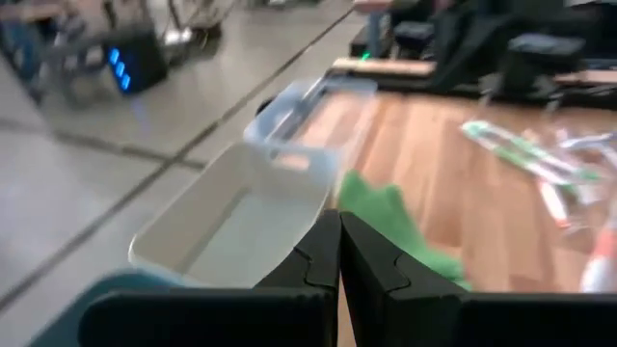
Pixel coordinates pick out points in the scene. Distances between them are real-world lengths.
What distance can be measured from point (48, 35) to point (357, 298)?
388.8 cm

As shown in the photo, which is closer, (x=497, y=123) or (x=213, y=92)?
(x=497, y=123)

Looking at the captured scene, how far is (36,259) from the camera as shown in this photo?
1.509 meters

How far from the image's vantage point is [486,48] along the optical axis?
0.949 ft

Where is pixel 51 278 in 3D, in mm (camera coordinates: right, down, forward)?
(-1183, 467, 1410)

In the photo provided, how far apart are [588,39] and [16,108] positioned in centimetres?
421.9

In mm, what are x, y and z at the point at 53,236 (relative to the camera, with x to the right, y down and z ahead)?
(-1356, 320, 1628)

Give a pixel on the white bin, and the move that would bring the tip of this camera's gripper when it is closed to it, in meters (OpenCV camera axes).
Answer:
[241,208], offset (-0.099, 0.023, 0.294)

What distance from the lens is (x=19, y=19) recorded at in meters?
2.502

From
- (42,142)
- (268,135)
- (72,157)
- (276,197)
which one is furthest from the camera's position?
(42,142)

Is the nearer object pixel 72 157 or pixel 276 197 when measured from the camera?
pixel 276 197

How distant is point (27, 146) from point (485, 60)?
10.659ft

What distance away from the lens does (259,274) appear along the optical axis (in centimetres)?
33.0

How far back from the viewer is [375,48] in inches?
65.40

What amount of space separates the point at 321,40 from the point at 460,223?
4221 millimetres

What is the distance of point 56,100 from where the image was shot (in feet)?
10.333

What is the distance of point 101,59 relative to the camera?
10.567 ft

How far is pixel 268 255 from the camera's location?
13.72 inches
